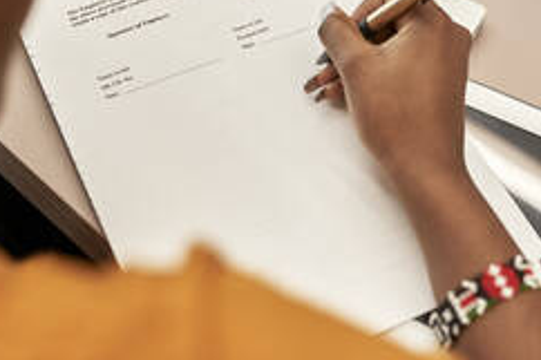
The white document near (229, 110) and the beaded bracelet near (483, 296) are 0.176 meters apart.
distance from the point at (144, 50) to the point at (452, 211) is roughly 0.203 meters
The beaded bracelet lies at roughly 0.811 meters from the camera.
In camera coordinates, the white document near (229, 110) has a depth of 0.881 meters.
